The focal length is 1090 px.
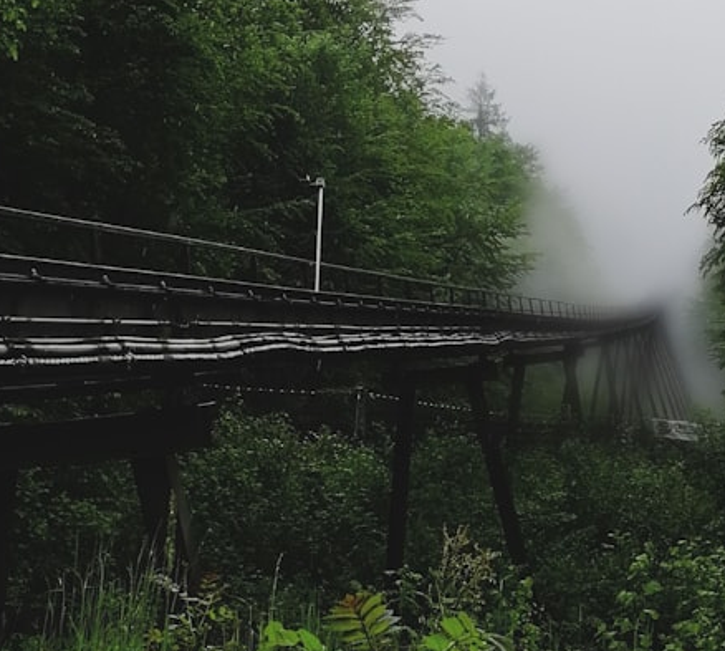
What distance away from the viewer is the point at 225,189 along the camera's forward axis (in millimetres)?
32379

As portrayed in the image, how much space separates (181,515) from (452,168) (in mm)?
37418

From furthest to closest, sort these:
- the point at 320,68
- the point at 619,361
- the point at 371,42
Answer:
the point at 619,361 > the point at 371,42 > the point at 320,68

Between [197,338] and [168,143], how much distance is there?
12143 millimetres

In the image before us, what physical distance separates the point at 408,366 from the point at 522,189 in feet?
165

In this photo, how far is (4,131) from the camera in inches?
763

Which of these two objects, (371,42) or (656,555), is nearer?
(656,555)

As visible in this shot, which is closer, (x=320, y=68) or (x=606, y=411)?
(x=320, y=68)

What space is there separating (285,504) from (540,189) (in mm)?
59213

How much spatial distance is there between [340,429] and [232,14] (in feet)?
44.8

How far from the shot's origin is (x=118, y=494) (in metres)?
21.8

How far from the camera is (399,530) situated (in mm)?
16895

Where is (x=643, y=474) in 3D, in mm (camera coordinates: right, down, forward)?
(7146, 3773, 27518)

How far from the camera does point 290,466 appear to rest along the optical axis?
24.1 m

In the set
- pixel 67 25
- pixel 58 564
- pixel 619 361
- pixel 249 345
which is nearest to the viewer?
pixel 249 345

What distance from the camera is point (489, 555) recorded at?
460 centimetres

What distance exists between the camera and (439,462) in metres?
26.9

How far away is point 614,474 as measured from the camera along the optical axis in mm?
27240

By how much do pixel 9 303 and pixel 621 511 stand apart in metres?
17.5

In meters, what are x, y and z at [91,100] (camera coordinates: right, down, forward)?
(-5.05, -4.24, 20.65)

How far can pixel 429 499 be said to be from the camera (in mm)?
24344

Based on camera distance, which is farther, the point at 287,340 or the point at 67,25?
the point at 67,25

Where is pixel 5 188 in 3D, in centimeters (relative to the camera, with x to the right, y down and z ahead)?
(-646, -252, 2025)
